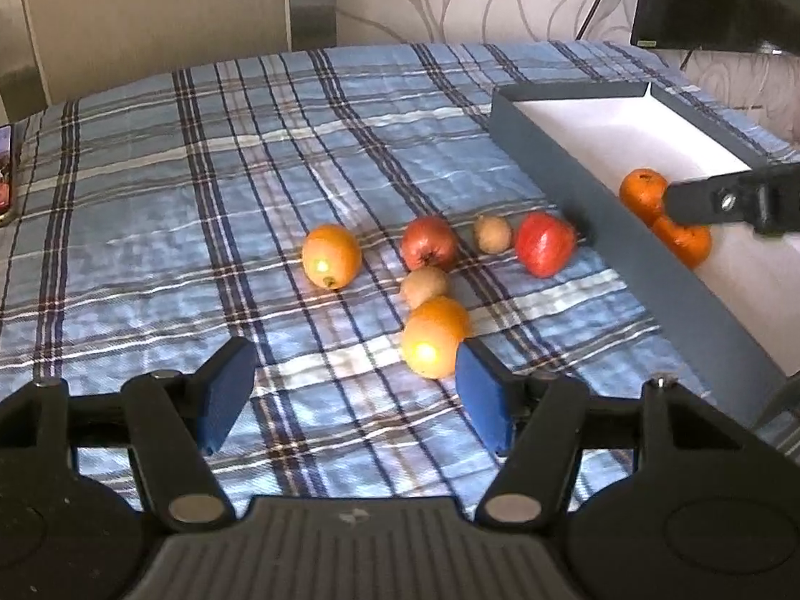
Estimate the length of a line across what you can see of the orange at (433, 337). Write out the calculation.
Actual span ≈ 3.7 cm
Endpoints: (417, 373), (452, 299)
Span in pixels = √((452 − 417)² + (373 − 299)²) = 82 px
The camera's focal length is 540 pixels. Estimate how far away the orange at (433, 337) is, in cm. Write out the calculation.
Distance = focal length × actual span ÷ span in pixels = 540 × 3.7 ÷ 82 = 24.4 cm
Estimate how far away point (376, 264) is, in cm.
29.3
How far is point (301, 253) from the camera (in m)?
0.30
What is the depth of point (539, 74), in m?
0.52
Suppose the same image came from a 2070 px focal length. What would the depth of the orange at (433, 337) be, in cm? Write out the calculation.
Distance = focal length × actual span ÷ span in pixels = 2070 × 3.7 ÷ 82 = 93.4 cm
